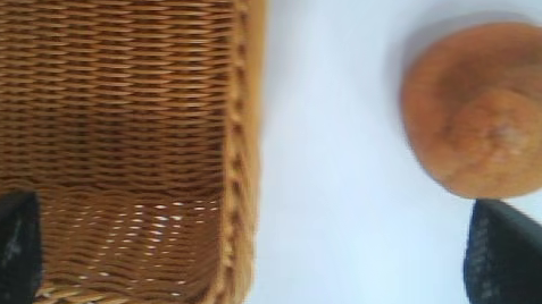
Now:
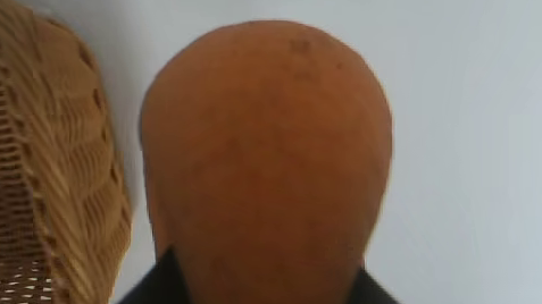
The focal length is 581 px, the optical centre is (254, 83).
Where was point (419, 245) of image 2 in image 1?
hidden
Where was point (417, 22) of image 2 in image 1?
out of view
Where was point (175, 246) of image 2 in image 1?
on the gripper
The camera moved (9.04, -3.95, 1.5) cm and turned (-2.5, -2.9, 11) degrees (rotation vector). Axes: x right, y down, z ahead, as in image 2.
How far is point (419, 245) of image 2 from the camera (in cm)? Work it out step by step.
In image 1: hidden, so can't triangulate
Estimated depth ≈ 28.4 cm
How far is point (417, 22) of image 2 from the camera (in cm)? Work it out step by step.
In image 1: out of view, so can't triangulate
Estimated depth ≈ 26.7 cm
